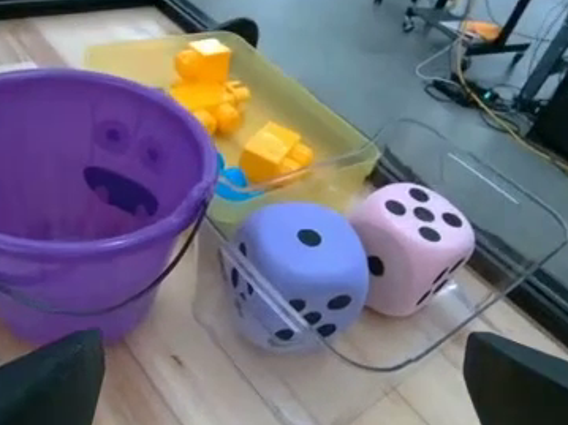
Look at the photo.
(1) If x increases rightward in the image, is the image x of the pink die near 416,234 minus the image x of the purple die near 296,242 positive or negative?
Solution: Positive.
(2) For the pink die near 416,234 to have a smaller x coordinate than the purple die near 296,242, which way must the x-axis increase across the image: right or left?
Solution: Left.
